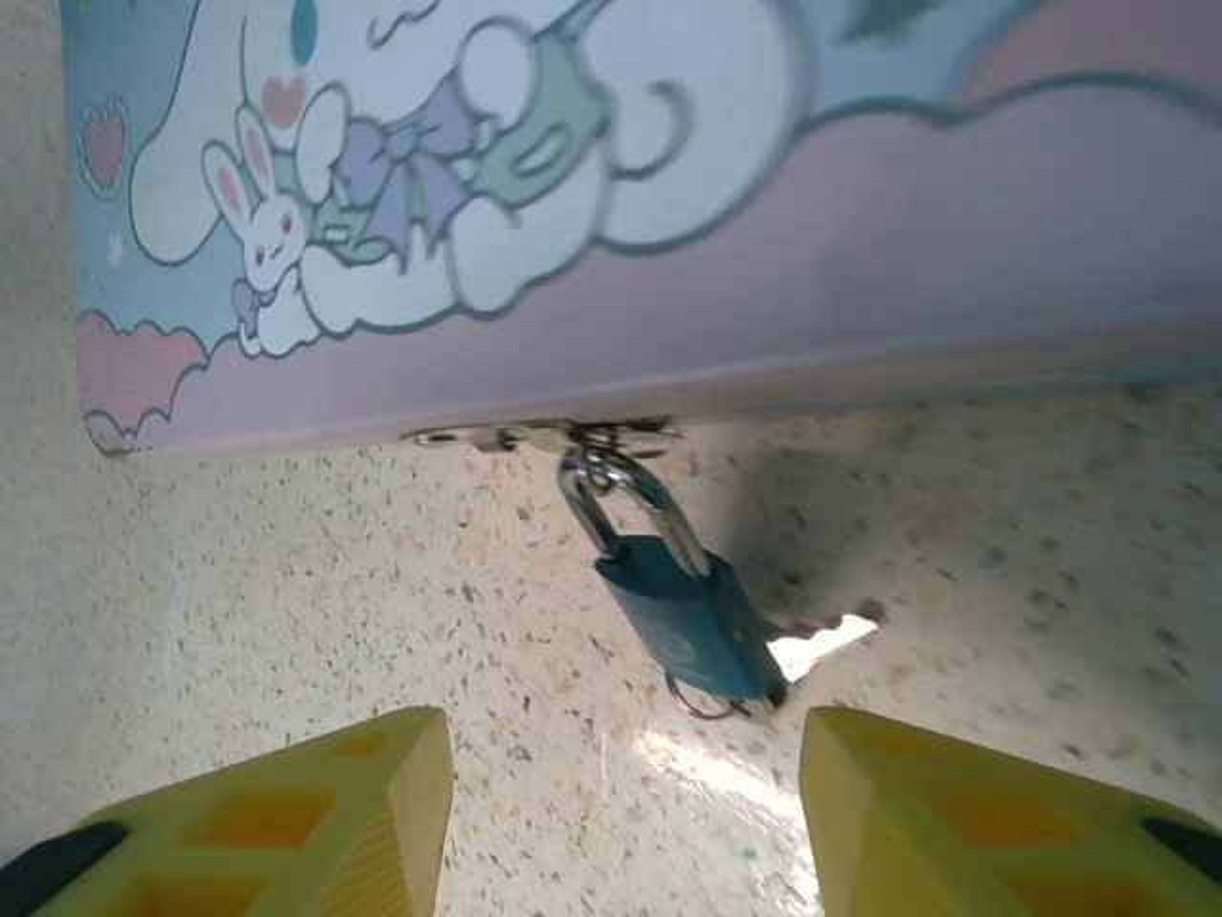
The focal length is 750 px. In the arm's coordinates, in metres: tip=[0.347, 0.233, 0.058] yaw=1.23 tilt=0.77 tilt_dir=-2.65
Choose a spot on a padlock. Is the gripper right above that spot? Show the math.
Padlock: at (680, 597)
Going straight down, the gripper lands at: (731, 692)
Gap right in the image: about 0.000 m
Gap up in the image: about 0.016 m
Image right, in the arm's axes = (cos(yaw), sin(yaw)) = (cos(1.23), sin(1.23)) = (0.334, 0.942)
Image up, in the arm's axes = (-sin(yaw), cos(yaw)) = (-0.942, 0.334)
Move = gap right * image right + gap up * image up = 0.000 * (0.334, 0.942) + 0.016 * (-0.942, 0.334) = (-0.015, 0.005) m
New position = tip + move = (0.347, 0.233) + (-0.015, 0.005) = (0.332, 0.238) m
Distance to move = sqrt((-0.015)^2 + 0.005^2) = 0.016 m
Lined up (within 0.02 m)? 0.016 < 0.02, so yes
